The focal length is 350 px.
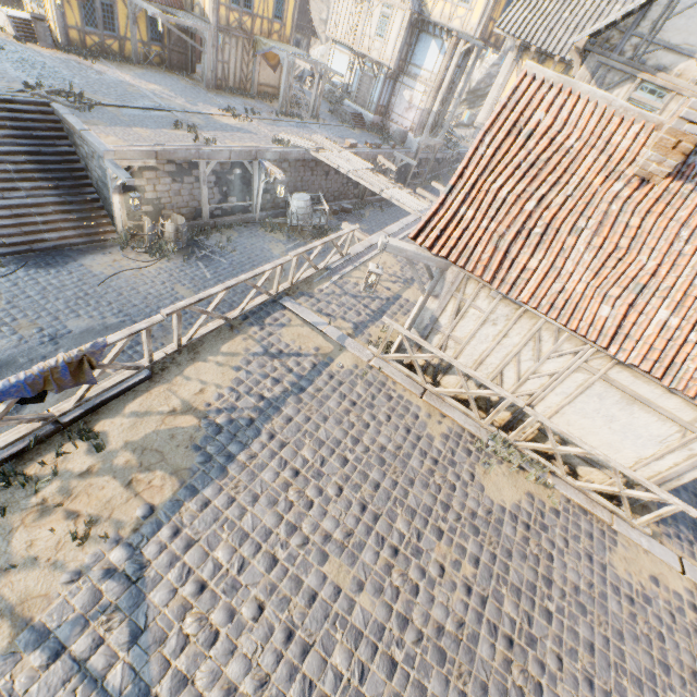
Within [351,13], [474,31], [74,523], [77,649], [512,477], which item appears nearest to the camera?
[77,649]

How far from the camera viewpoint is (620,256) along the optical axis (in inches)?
245

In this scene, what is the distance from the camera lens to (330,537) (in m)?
5.37

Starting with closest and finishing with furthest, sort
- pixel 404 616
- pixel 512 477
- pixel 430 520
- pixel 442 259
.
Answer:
pixel 404 616 → pixel 430 520 → pixel 442 259 → pixel 512 477

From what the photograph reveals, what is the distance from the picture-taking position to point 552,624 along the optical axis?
5.46 m

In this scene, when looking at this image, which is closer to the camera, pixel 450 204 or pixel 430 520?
pixel 430 520

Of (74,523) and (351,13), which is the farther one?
(351,13)

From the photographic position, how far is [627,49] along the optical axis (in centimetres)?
995

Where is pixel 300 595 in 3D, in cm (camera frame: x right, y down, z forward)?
(-66, 335, 473)

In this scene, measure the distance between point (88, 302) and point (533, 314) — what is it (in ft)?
42.0

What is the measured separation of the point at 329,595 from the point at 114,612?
2602mm

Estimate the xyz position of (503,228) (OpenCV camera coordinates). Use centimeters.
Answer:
(293, -227, 658)

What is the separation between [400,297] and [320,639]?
8.60m

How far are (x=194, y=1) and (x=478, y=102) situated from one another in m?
45.0

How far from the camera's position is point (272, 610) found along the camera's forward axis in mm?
4531

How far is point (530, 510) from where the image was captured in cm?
684

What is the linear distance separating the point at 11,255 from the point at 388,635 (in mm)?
15353

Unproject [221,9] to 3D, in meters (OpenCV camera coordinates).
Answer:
(-6.93, -18.53, 19.03)

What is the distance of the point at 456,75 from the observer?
2497cm

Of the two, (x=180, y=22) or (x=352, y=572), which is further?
(x=180, y=22)

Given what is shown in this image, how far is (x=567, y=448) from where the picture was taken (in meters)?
7.16

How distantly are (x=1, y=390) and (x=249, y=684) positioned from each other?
457cm

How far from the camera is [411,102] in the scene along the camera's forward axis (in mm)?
25109
